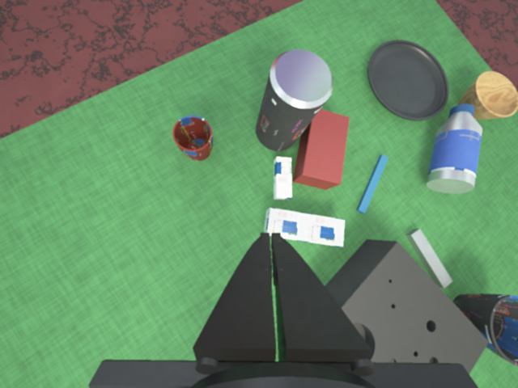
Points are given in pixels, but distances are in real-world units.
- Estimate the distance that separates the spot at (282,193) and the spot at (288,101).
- around 125 millimetres
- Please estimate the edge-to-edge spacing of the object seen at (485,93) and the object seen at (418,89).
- around 25 millimetres
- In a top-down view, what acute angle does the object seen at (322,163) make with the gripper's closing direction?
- around 79°
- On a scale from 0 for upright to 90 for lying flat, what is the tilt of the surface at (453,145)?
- around 38°
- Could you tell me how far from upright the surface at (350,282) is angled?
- around 0°
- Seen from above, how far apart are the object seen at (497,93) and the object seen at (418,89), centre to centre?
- around 136 millimetres
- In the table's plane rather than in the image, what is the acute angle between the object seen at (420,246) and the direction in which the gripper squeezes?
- around 60°
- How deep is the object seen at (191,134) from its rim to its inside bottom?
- around 51 millimetres
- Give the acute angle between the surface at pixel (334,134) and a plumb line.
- around 90°
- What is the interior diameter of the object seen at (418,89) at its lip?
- around 148 millimetres
